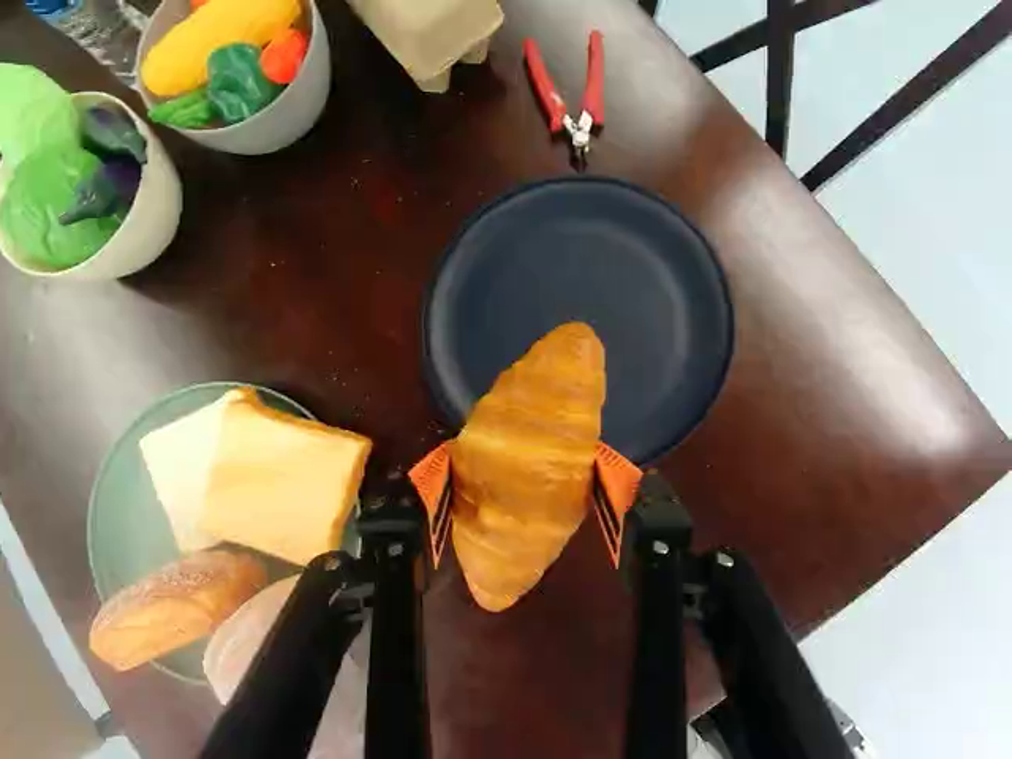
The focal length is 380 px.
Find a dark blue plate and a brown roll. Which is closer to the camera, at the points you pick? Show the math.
Dark blue plate: at (664, 301), depth ≈ 31.9 cm
Brown roll: at (174, 611), depth ≈ 27.5 cm
Comparison: 27.5 < 31.9
Closer to the camera: brown roll
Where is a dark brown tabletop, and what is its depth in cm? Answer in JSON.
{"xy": [854, 411], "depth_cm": 30.7}
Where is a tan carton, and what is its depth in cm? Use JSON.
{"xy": [430, 27], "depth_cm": 29.2}
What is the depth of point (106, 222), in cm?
28.9
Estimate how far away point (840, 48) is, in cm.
101.2
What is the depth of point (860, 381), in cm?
30.8
